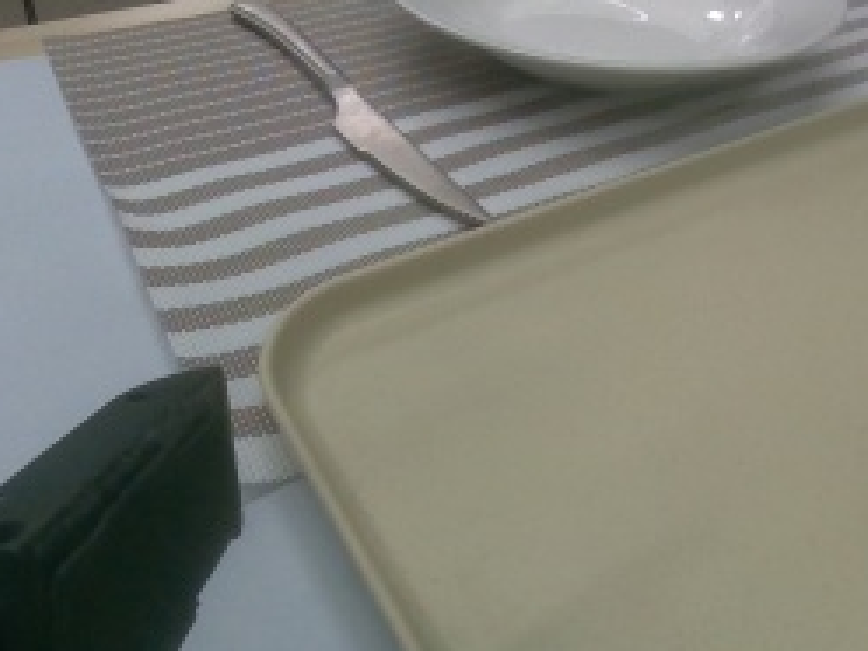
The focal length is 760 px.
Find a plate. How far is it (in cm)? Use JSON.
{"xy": [617, 8], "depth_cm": 38.5}
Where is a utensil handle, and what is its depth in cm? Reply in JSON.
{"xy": [260, 19], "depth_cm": 37.2}
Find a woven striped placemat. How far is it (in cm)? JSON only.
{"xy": [257, 208], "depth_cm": 26.1}
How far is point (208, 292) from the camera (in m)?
0.23
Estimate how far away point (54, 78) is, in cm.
32.6
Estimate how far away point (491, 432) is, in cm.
19.4
